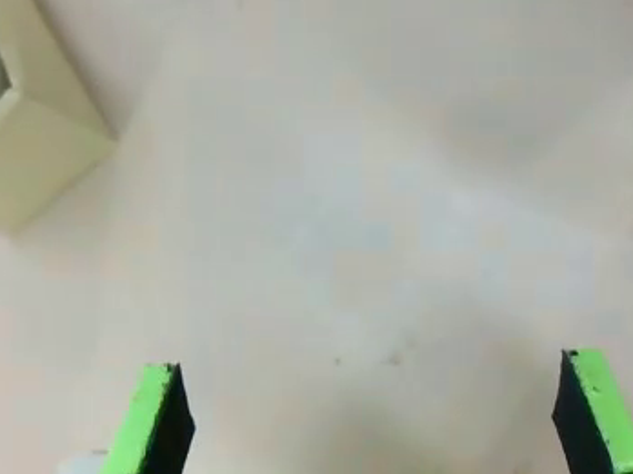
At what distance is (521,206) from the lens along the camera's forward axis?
0.974 feet

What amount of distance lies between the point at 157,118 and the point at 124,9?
2.78 inches

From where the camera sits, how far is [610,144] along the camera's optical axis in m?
0.293

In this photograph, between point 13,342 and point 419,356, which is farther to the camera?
point 13,342

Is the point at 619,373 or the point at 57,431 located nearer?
the point at 619,373

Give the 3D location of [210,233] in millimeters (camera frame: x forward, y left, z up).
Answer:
(320, 52, 2)

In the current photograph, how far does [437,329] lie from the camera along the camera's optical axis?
297 millimetres

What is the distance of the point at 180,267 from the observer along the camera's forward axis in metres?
0.320

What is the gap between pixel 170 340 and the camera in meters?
0.317

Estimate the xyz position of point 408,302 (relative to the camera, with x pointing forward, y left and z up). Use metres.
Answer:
(0.300, -0.042, -0.030)

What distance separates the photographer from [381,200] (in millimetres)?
308

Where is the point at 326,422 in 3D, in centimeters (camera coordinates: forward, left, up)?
(30.0, -0.4, -8.6)

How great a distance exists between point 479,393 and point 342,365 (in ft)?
0.209

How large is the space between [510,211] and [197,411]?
0.176 metres

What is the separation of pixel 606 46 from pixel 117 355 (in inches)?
11.39

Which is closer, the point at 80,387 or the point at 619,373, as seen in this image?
the point at 619,373

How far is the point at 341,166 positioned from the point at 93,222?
0.131 meters

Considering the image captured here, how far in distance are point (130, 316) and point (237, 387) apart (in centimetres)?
6.5

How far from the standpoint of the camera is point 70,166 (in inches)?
12.50

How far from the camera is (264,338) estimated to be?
30.9cm

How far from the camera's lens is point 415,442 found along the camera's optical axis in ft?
0.959
